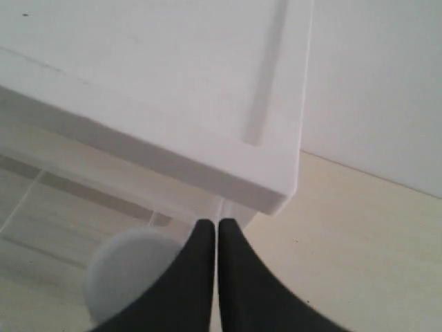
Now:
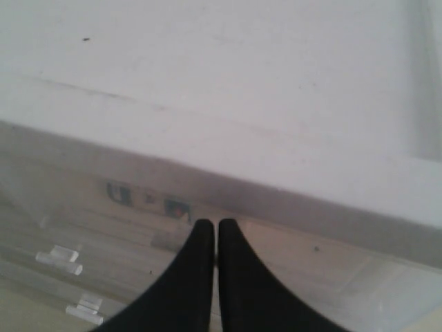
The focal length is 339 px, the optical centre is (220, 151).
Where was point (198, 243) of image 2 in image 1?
on the gripper
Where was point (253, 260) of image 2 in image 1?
on the gripper
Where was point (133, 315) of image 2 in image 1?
on the gripper
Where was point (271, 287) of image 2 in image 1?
on the gripper
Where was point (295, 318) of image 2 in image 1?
on the gripper
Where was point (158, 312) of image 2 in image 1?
on the gripper
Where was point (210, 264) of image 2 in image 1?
on the gripper
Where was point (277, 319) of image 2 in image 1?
on the gripper
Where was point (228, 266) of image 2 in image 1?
on the gripper
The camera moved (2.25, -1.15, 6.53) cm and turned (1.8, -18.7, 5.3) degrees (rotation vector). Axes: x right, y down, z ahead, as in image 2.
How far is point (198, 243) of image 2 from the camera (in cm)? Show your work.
In image 1: it moves with the camera, so can't triangulate
Depth by eye ≈ 9.6 cm
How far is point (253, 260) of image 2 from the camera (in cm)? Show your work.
In image 1: it moves with the camera, so can't triangulate
Depth by eye ≈ 8.8 cm
